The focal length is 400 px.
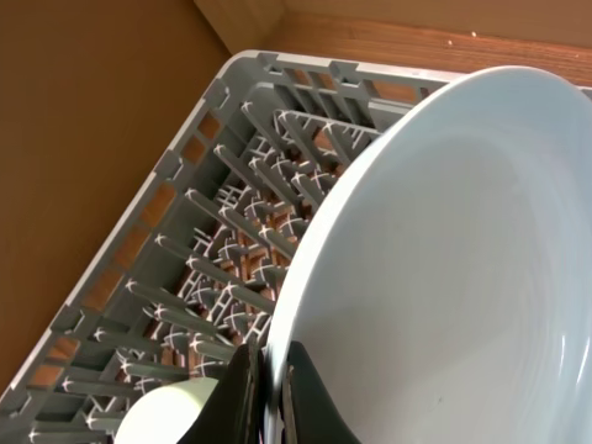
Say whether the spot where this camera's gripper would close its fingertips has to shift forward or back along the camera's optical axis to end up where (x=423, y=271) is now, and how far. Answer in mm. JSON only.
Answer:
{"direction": "forward", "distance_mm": 49}

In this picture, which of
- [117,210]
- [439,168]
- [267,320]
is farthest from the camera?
[117,210]

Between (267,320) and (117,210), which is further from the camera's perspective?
(117,210)

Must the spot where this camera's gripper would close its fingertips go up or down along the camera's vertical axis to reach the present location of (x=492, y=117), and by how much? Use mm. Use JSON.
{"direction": "up", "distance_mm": 69}

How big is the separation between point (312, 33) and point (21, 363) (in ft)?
1.95

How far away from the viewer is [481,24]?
1.338 feet

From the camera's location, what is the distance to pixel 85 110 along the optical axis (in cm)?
48.3

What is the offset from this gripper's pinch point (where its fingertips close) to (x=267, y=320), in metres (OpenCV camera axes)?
(-0.021, 0.058, 0.281)

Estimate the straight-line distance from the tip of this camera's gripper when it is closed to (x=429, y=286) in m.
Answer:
0.08

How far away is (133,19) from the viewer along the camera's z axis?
49.1 centimetres

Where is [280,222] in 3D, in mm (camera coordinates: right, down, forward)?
(-17, 1, 431)

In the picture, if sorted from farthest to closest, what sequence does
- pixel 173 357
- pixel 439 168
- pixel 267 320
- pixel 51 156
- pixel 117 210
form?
pixel 117 210, pixel 51 156, pixel 173 357, pixel 267 320, pixel 439 168

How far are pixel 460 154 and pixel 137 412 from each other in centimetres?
29.2

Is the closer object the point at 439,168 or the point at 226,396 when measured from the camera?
the point at 226,396

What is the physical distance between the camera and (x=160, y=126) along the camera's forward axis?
560 mm

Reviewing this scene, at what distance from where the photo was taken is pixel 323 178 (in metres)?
0.40

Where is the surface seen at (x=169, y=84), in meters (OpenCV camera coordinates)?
(-0.177, -0.193, 0.551)

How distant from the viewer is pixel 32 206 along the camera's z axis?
47.2cm

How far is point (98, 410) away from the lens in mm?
420

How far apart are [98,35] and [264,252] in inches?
13.13

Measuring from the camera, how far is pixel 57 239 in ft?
1.64

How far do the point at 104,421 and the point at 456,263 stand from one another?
0.39 m

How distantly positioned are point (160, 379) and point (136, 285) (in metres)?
0.09

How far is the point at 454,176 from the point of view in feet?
0.46

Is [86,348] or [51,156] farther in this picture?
[51,156]

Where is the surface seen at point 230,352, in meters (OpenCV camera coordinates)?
(-0.056, 0.111, 0.337)

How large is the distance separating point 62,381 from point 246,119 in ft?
1.14
